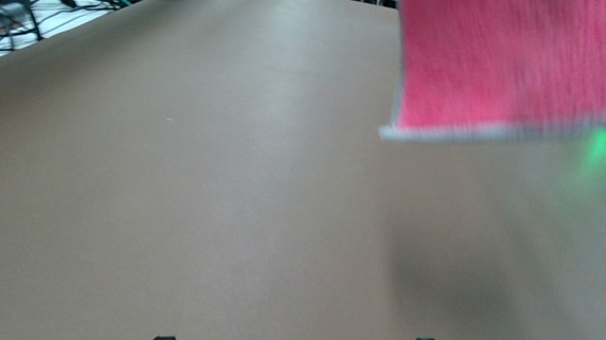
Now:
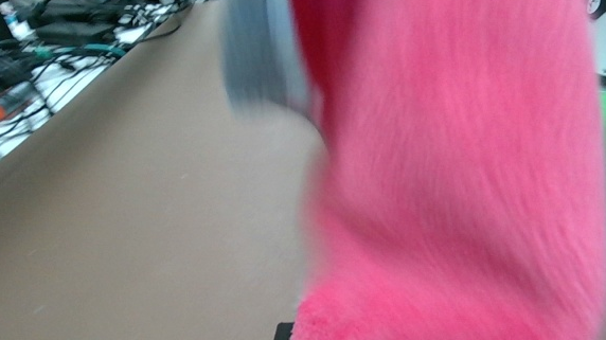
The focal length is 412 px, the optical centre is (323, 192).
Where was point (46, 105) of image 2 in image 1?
[36, 30]
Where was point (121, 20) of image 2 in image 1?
out of view
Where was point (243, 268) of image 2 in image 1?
[214, 215]
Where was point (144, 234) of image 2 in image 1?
[114, 164]
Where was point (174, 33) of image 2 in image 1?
out of view
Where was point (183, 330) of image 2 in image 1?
[135, 262]
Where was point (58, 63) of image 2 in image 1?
out of view
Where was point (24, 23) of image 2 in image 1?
out of view
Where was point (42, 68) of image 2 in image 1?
out of view
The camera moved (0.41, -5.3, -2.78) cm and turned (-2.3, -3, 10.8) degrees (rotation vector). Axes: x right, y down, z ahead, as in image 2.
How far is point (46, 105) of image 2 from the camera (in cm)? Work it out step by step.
Match in image 1: (36, 30)
Lens distortion: small
Without the rotation = (36, 30) rotated by (2.3, 3, -10.8) degrees = (37, 71)
Shift in y = 71 − 105 = -34 px
Pixels from centre = 71 − 192 = -121 px
Depth = (focal length × move down − pixels from centre × move ahead) ÷ shift = (412 × (-5.3) − (-121) × (-2.78)) ÷ (-34) = (-2183.6 − 336.38) ÷ (-34) = -2519.98 ÷ (-34) = 74.1 cm
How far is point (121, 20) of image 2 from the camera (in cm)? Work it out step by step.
Match in image 1: out of view, so can't triangulate
Estimated depth ≈ 113.0 cm
